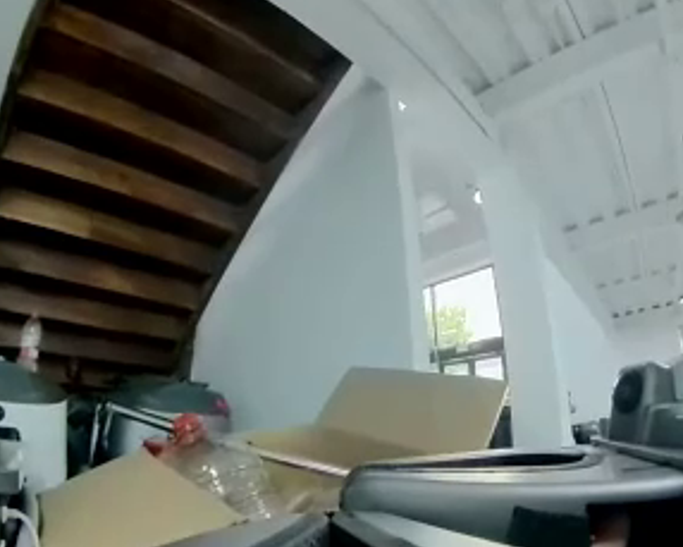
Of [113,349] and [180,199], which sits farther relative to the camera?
[113,349]

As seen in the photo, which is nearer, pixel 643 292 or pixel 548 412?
pixel 548 412

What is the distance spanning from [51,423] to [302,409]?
93.3 cm

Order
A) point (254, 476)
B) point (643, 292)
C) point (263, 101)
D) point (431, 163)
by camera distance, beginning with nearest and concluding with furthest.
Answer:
point (254, 476), point (263, 101), point (431, 163), point (643, 292)

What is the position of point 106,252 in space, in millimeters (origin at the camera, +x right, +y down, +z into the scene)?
(-1252, -151, 1730)

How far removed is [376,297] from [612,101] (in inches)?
75.03

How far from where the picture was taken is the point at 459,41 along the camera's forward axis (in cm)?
164.3

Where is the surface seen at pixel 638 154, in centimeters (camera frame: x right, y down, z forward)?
(204.6, -89.8, 211.8)

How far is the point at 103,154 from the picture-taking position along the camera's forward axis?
1459 millimetres

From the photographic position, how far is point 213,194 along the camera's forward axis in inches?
71.73

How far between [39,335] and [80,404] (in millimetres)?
816

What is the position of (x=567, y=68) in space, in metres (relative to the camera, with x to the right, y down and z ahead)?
(1.113, -1.056, 1.573)

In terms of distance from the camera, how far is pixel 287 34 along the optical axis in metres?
1.515

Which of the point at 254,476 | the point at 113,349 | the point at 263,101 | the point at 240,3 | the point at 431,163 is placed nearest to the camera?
the point at 254,476

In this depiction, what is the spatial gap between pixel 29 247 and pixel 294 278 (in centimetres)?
138.8

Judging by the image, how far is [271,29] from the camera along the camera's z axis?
1.477 meters

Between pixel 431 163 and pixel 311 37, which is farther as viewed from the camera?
pixel 431 163

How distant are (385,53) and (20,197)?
5.695ft

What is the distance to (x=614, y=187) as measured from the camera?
2.454 metres

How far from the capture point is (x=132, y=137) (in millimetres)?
1386

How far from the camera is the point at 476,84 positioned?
73.73 inches

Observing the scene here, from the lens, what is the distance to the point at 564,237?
3.110 meters

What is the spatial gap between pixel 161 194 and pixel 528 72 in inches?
76.67
